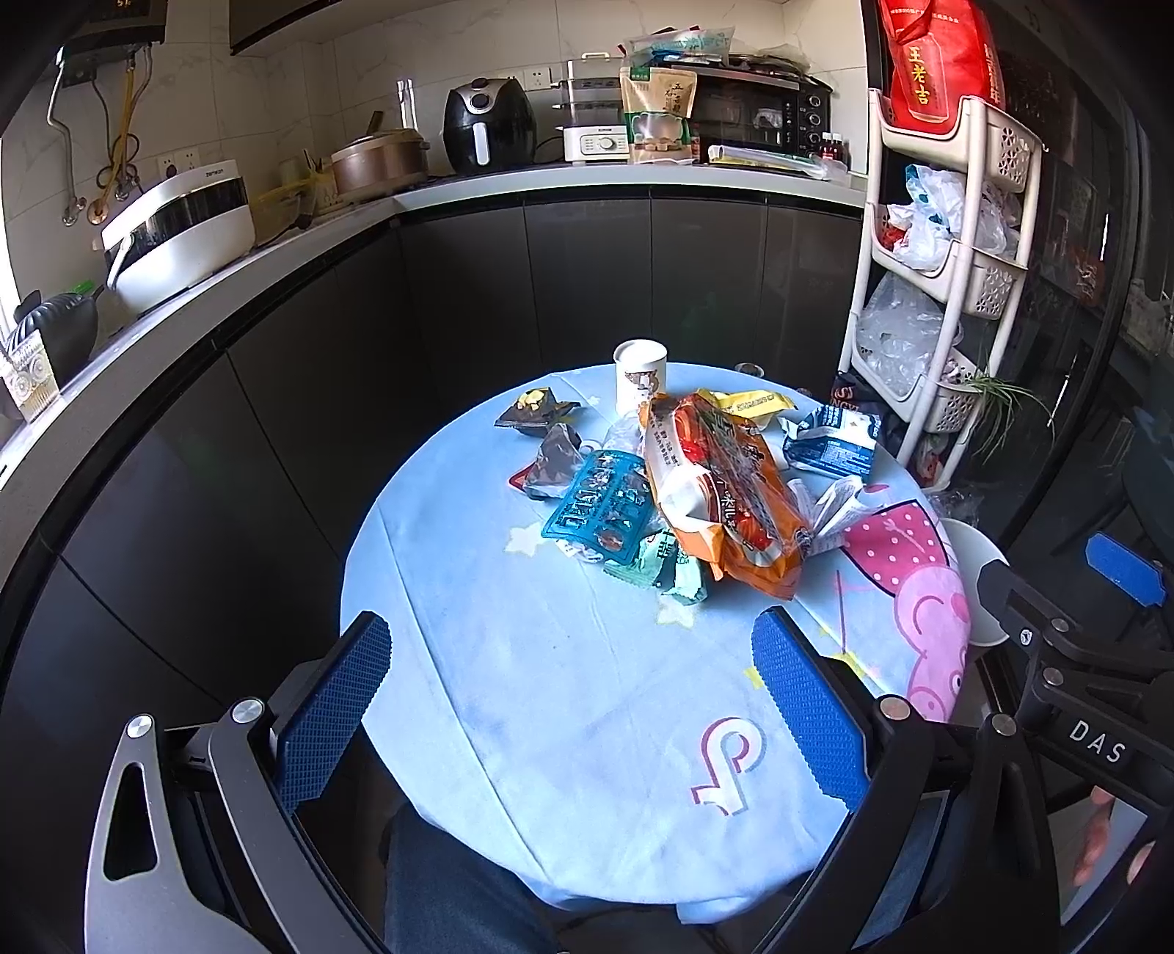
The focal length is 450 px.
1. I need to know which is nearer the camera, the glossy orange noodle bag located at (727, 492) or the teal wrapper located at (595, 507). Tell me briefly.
The glossy orange noodle bag is closer.
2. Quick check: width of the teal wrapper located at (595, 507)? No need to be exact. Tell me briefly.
About 7 cm, judging by the image.
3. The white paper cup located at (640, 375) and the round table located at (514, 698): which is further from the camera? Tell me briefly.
Probably the white paper cup.
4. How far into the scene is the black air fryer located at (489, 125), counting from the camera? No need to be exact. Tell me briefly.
Close to 87 cm.
